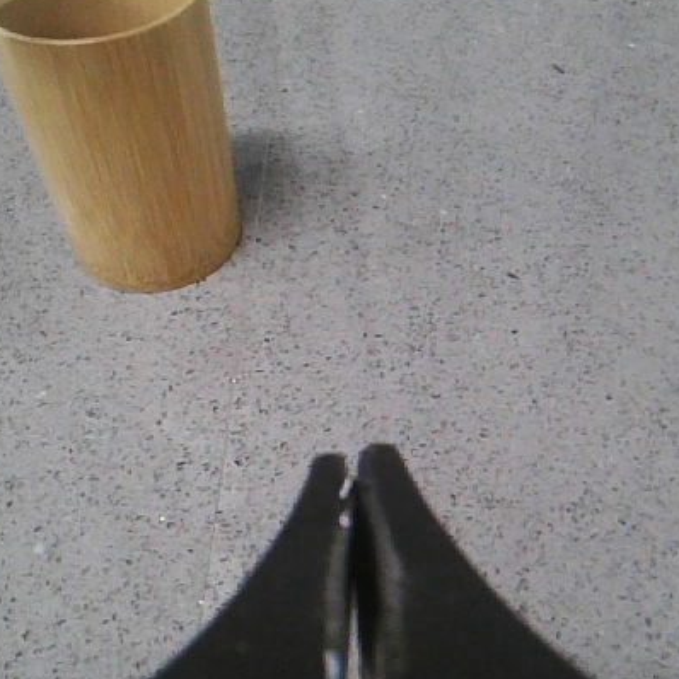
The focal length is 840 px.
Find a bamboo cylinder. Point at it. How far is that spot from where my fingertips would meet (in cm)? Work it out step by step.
Where the fingertips would meet: pixel (374, 514), depth ≈ 11.7 cm
Bamboo cylinder: pixel (159, 137), depth ≈ 32.4 cm
Ahead = object depth - fingertip depth = 32.4 - 11.7 = 20.7 cm
Right of the fingertips ≈ -7.7 cm
Down from the fingertips ≈ -8.8 cm
Straight-line distance = √(ahead² + right² + down²) = √(20.7² + (-7.7)² + (-8.8)²) = 23.8 cm
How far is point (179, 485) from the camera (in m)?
0.317
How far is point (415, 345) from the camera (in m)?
0.361
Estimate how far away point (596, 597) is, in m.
0.287
